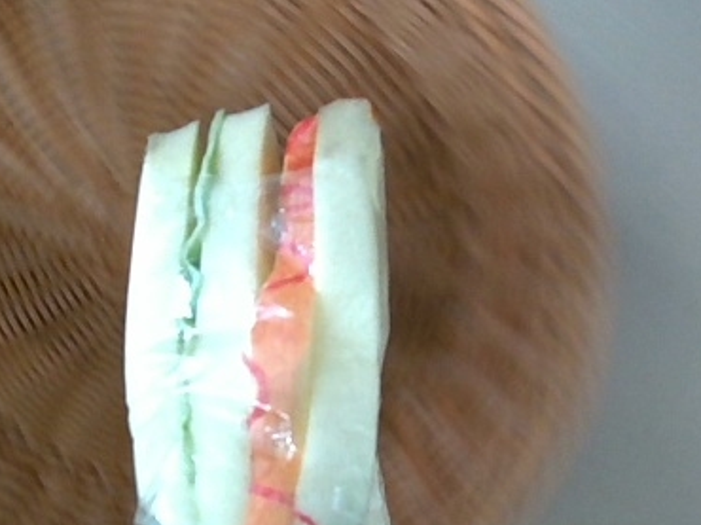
Query: Give the pixel coordinates of the sandwich.
Result: (260, 391)
Query: Which one's nearer, pixel (525, 243) or pixel (82, 158)?
Result: Pixel (525, 243)
